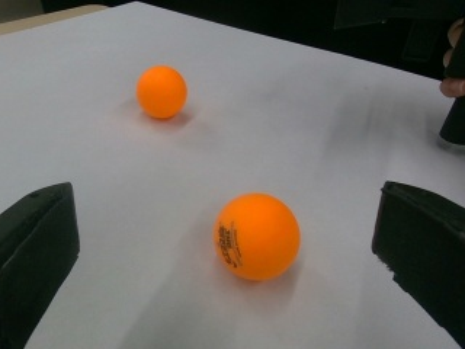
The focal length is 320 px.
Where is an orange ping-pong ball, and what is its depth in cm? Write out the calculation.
Location: (256, 234)
Edge pixels: (214, 237), (300, 237)
Apparent size = 300 - 214 = 86 px
Physical size ≈ 3.8 cm
Depth = focal length × physical size / apparent size = 320 × 3.8 / 86 = 14.1 cm
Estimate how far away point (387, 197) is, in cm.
7.8
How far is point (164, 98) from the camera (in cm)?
23.5
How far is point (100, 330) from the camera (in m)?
0.131
